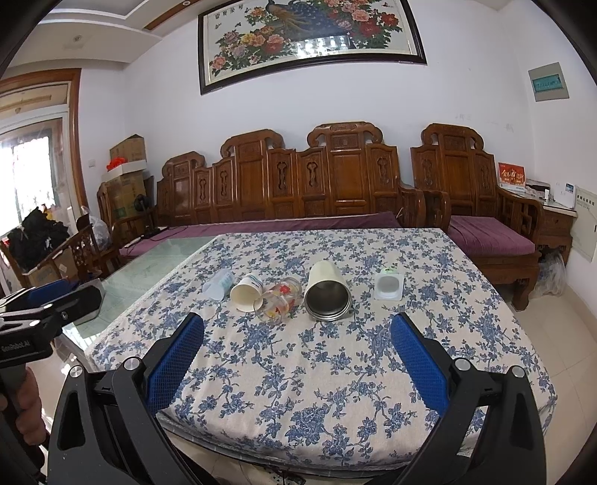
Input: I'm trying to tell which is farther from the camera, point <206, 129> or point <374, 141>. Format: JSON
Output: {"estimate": "point <206, 129>"}
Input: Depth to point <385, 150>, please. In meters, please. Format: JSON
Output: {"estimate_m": 1.35}
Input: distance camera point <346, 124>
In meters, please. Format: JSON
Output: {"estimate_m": 1.37}
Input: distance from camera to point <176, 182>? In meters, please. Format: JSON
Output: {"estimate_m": 1.82}
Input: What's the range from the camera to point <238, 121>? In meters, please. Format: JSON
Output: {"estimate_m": 1.56}
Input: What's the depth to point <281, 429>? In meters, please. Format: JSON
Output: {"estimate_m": 0.23}
